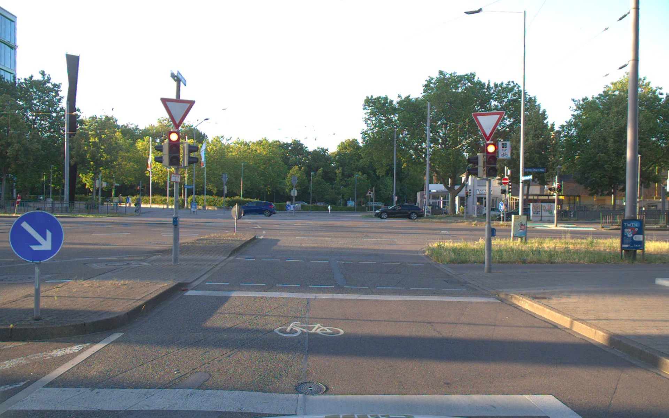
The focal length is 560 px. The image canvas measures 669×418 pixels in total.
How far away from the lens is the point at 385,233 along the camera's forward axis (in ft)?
94.3

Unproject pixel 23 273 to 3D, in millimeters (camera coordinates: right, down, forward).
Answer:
(-7147, 1456, 12699)

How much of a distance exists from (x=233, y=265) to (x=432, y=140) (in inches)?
2122

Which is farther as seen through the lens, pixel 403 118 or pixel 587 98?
pixel 587 98

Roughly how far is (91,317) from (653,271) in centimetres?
1307

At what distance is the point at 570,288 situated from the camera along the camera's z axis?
425 inches

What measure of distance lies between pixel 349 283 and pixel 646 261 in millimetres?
10183

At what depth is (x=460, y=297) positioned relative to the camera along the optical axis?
1027cm

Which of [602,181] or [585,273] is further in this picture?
[602,181]

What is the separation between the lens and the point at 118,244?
66.5 ft

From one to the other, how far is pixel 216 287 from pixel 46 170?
67.4m

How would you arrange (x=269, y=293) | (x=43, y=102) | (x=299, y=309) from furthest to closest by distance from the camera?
1. (x=43, y=102)
2. (x=269, y=293)
3. (x=299, y=309)

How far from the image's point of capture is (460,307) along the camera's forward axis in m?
9.29

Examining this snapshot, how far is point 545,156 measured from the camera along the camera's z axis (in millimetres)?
59282

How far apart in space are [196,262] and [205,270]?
1668mm

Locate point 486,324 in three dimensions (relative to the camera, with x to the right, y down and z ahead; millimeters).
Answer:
(2023, 1571, 7786)

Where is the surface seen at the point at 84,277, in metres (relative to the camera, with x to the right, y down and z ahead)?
(-5.34, 1.43, 11.76)

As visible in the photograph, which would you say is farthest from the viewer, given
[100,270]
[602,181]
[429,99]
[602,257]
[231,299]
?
[429,99]

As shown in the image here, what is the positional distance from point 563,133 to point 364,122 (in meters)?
24.5

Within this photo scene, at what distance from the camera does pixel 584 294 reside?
9862 mm

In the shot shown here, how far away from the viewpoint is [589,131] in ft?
214

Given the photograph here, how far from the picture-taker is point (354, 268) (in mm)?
14472

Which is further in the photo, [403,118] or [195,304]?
[403,118]
